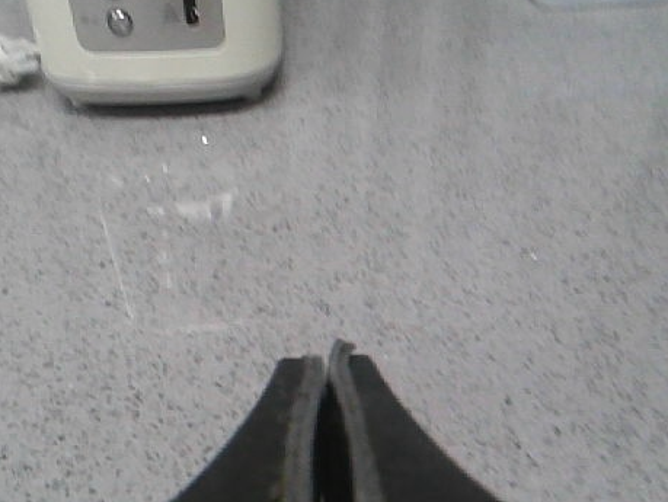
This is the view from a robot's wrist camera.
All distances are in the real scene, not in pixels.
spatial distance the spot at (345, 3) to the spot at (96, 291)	38.1 cm.
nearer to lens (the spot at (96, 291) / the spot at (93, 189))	The spot at (96, 291).
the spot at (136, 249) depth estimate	34.5 cm.
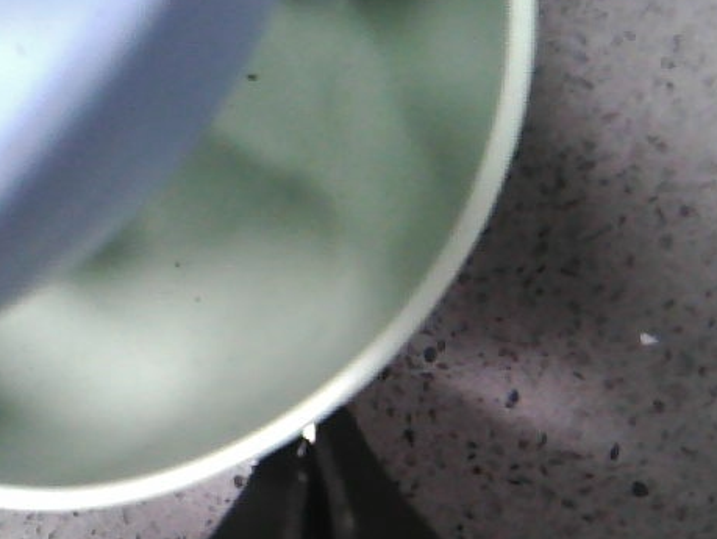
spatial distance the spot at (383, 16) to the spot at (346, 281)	5.1 cm.
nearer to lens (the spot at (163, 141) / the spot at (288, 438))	The spot at (163, 141).
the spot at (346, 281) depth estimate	14.4 cm.
